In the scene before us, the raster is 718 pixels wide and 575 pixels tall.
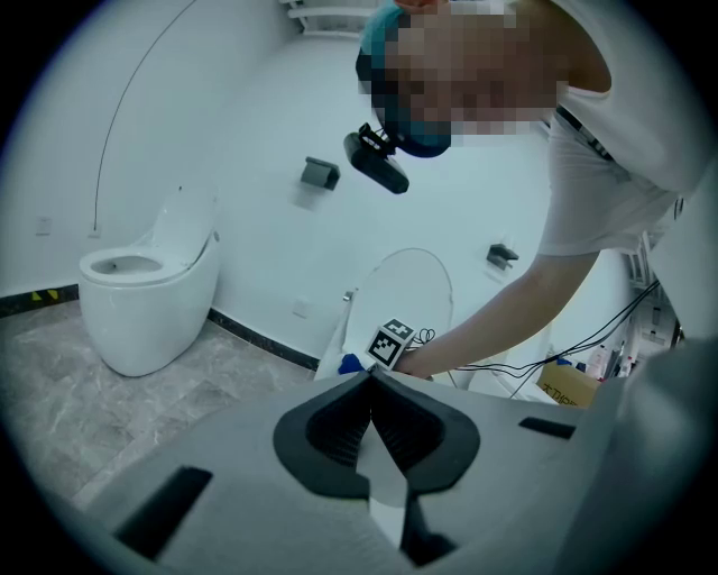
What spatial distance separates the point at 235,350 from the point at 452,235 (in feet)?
4.618

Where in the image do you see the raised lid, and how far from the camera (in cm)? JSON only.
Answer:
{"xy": [410, 293], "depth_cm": 57.5}

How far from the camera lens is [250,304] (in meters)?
0.910

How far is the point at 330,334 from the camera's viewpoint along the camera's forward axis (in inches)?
36.48

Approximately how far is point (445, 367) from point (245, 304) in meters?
1.080

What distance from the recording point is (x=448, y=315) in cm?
57.4

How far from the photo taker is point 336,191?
83.5 cm

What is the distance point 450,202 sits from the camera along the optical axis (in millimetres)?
851

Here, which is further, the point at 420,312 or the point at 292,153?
the point at 292,153

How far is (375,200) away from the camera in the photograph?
0.845 m

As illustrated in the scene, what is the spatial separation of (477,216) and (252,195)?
4.390 ft

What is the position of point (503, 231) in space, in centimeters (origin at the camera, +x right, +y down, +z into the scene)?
(89.1, -35.9, 87.6)

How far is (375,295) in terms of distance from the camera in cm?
56.8

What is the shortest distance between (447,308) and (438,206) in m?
0.611

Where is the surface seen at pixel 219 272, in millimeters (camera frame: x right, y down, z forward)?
(-913, -100, 886)

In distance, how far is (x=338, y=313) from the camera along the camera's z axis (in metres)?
0.913

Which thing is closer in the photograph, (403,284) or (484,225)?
(403,284)

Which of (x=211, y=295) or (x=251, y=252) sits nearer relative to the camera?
(x=211, y=295)
